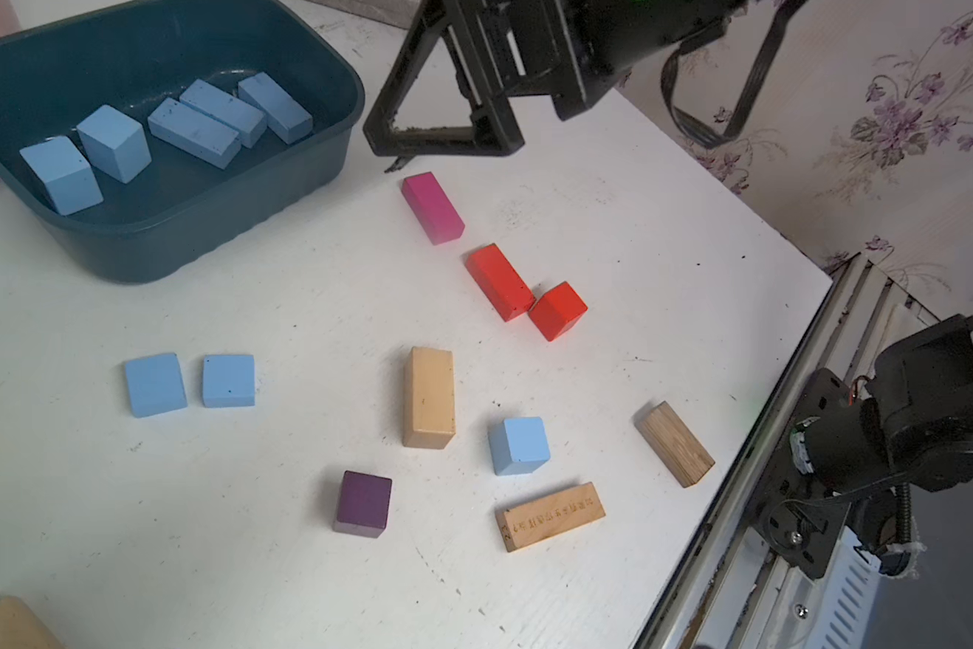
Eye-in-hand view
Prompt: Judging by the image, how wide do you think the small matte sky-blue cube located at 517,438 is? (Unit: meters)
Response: 0.038 m

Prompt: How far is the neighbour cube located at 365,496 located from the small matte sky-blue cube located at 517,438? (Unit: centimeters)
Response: 11.0 cm

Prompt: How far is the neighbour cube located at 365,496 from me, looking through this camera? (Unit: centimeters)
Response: 29.4 cm

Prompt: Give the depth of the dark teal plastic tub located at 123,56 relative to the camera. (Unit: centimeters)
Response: 36.8 cm

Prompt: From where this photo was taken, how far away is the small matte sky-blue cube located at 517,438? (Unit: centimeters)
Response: 33.7 cm

